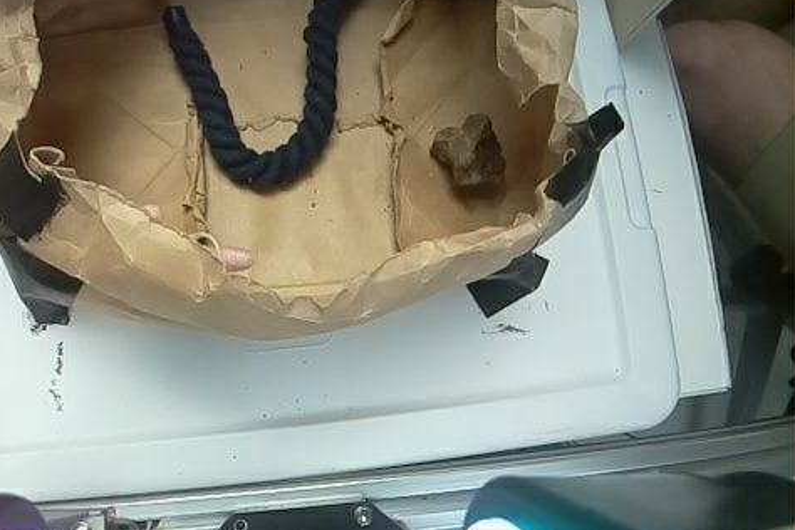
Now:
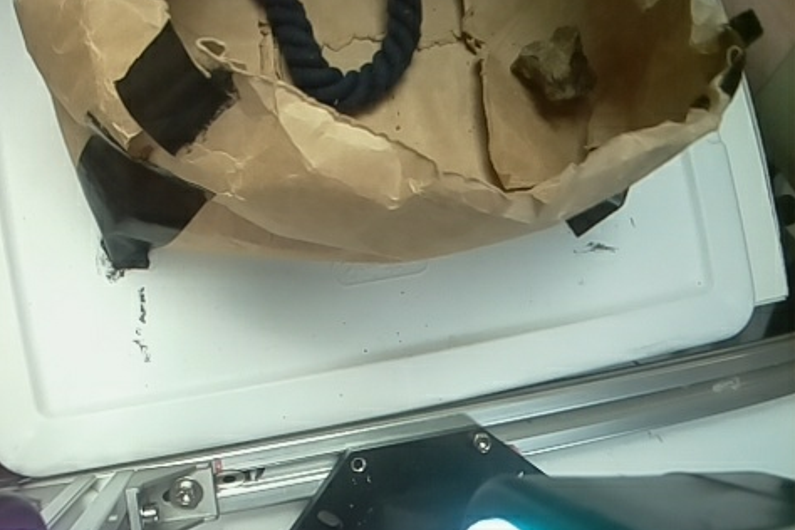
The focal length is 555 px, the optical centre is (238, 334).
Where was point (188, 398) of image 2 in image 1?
[93, 447]
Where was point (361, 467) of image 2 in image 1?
[243, 528]
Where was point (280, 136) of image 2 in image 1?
[105, 233]
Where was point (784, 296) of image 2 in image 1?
[723, 387]
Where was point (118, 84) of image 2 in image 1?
out of view
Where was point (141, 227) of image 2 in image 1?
[44, 291]
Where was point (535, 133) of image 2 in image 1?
[447, 214]
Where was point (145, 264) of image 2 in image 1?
[65, 320]
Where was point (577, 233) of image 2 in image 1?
[487, 314]
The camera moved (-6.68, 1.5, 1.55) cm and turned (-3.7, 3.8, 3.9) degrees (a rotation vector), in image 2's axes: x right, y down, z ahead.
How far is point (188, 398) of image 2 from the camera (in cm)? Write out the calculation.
Match in image 1: (93, 447)
Lens distortion: small
With the camera's turn undone = (93, 447) rotated by (3.7, -3.8, -3.9) degrees = (62, 423)
Shift in x = 62 - 188 = -126 px
Pixels from centre = 62 - 238 = -176 px
Depth = (focal length × move right - pixels from centre × move ahead) / shift = (555 × (-6.68) - (-176) × 1.55) / (-126) = (-3707.4 - (-272.8)) / (-126) = -3434.6 / (-126) = 27.3 cm
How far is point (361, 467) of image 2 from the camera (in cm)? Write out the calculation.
Match in image 1: (243, 528)
Lens distortion: small
With the camera's turn undone = (243, 528) rotated by (3.7, -3.8, -3.9) degrees = (218, 489)
Shift in x = 218 - 361 = -143 px
Pixels from centre = 218 - 238 = -20 px
Depth = (focal length × move right - pixels from centre × move ahead) / shift = (555 × (-6.68) - (-20) × 1.55) / (-143) = (-3707.4 - (-31)) / (-143) = -3676.4 / (-143) = 25.7 cm
